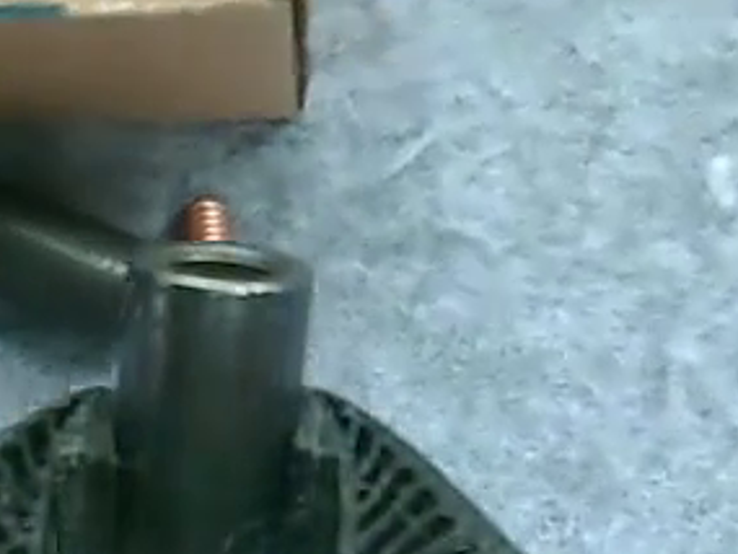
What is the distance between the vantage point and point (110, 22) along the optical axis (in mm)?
158

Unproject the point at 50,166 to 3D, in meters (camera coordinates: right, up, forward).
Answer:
(-0.057, 0.019, 0.203)

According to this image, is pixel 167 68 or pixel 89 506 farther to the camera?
pixel 167 68

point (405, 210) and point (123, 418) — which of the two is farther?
point (405, 210)

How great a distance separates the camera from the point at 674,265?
20.4cm

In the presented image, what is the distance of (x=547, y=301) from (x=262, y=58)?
6.5 cm

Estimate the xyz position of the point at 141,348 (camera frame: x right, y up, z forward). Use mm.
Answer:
(-21, -7, 109)

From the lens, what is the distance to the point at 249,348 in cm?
10.7

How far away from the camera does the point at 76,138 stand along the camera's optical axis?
8.04 inches

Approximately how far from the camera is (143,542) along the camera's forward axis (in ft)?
0.367

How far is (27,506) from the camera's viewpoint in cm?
10.1

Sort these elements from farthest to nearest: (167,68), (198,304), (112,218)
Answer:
1. (112,218)
2. (167,68)
3. (198,304)

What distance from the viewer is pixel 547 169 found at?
206mm

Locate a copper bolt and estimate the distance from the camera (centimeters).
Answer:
(205,218), 19.6 centimeters

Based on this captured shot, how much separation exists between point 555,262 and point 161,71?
74mm

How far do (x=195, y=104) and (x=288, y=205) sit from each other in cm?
2.4

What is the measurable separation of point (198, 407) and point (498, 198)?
0.107 m

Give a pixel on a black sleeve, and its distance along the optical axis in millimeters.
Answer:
(205, 407), 108 millimeters

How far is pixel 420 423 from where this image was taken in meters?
0.197
